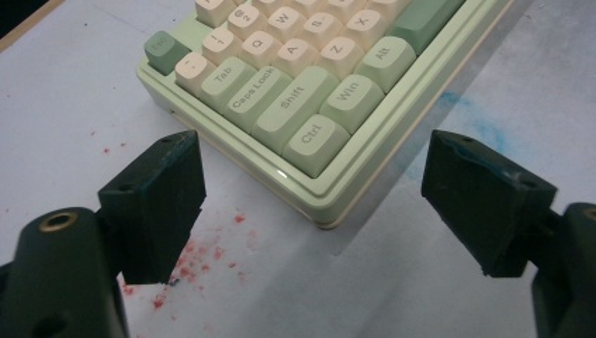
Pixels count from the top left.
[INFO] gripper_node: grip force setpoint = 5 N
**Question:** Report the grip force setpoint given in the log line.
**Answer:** 5 N

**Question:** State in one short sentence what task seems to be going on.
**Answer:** The gripper seems to be approaching the corner of a keyboard, perhaps to grasp or move it.

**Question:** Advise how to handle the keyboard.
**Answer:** Grip it by the case edges, avoiding the keys.

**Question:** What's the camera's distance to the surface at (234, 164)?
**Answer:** Looks like 15.8 cm.

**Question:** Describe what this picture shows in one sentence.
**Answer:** A green and cream keyboard lies on a pale surface marked with red and blue stains, with one corner between two dark gripper fingers.

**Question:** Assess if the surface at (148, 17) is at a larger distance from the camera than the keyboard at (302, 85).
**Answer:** Yep.

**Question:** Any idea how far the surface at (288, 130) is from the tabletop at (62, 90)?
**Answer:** I'd say 21.9 cm.

